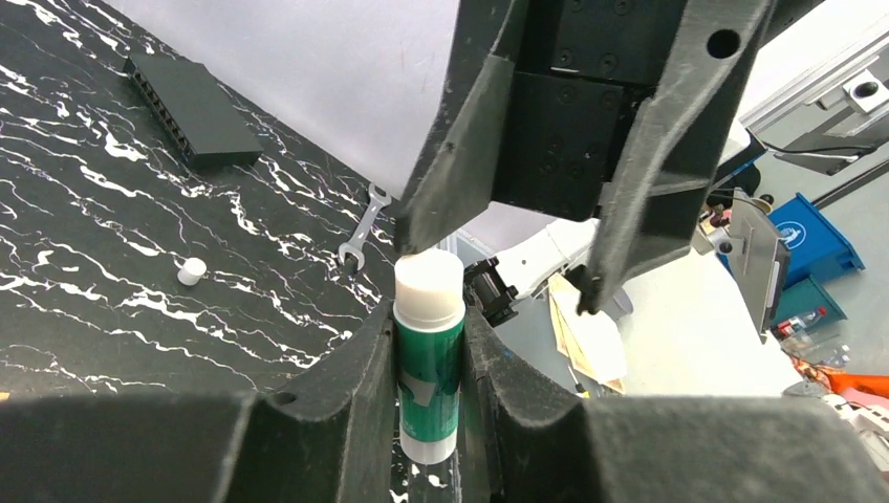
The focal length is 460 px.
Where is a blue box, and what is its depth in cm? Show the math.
Position in the image: (825, 259)
Endpoints: (807, 200), (825, 281)
Size in the image = sqrt((825 - 807)^2 + (281 - 200)^2) = 83 px
Actual size ≈ 40.8 cm
Distance from the camera = focal length * actual size / size in the image = 460 * 40.8 / 83 = 226.1 cm
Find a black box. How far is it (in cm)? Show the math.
Position in the image: (183, 94)
Endpoints: (158, 57), (229, 164)
Size in the image = sqrt((229 - 158)^2 + (164 - 57)^2) = 128 px
Actual size ≈ 16.8 cm
Distance from the camera = focal length * actual size / size in the image = 460 * 16.8 / 128 = 60.4 cm
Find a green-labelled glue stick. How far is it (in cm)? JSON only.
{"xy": [430, 308], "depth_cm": 11.2}
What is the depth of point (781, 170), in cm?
265.3
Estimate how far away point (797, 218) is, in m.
2.216
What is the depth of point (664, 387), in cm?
236.1
